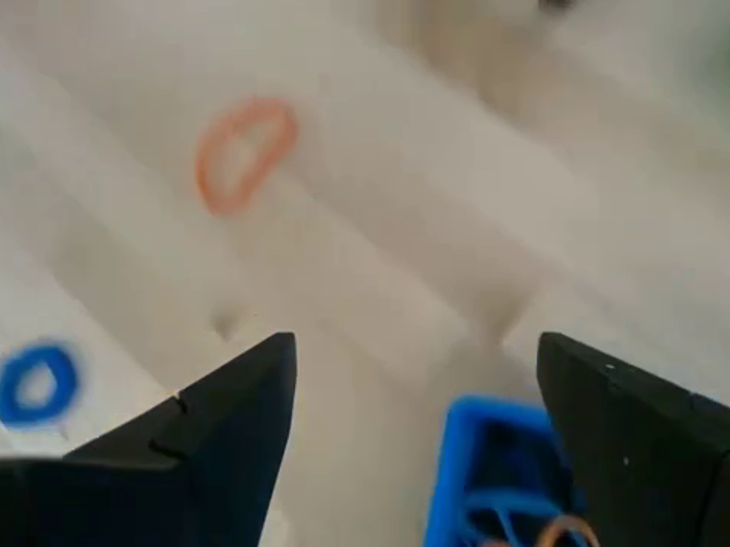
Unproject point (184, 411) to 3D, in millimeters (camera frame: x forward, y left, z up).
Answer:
(69, 25, -19)

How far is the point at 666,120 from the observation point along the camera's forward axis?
23.7 centimetres

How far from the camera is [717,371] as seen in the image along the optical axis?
220 mm

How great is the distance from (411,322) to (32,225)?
255 mm

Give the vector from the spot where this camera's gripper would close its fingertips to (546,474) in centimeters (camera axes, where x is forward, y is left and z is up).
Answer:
(10.6, -6.7, -7.0)

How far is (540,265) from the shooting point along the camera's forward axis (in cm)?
24.4

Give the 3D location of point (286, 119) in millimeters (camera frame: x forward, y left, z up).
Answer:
(287, 45, 89)

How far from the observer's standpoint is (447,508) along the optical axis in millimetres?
190

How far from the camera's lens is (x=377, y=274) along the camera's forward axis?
0.867ft

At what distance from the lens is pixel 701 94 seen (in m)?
0.23

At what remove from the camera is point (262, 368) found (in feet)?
0.28

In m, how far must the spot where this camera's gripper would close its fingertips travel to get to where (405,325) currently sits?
0.15

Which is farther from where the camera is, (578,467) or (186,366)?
(186,366)

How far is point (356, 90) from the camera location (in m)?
0.28

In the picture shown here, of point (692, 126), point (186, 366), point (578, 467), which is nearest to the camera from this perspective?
point (578, 467)

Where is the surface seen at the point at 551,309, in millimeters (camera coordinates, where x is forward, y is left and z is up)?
(241, -92, -18)

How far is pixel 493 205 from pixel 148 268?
0.20 metres

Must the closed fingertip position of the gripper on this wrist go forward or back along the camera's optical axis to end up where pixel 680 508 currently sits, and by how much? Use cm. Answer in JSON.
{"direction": "back", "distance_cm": 4.5}

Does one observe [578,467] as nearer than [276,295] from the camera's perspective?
Yes

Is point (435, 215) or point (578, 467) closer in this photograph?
point (578, 467)

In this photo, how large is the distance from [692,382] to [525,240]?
0.10 metres

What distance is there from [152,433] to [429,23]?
27.1 centimetres

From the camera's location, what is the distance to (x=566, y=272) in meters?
0.24

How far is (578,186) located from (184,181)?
22.2cm

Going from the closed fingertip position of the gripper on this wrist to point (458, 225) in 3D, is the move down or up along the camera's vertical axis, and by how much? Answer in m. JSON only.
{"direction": "up", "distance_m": 0.043}

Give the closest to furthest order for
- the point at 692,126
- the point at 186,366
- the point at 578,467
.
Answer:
the point at 578,467 → the point at 692,126 → the point at 186,366

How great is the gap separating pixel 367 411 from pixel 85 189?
0.740ft
